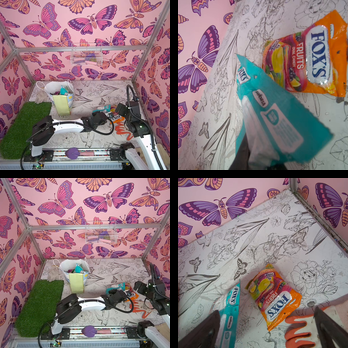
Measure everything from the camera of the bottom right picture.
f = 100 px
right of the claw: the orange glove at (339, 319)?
yep
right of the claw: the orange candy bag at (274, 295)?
yep
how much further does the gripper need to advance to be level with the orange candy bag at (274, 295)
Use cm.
about 15.0 cm
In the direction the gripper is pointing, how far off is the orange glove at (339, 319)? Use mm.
about 90 mm
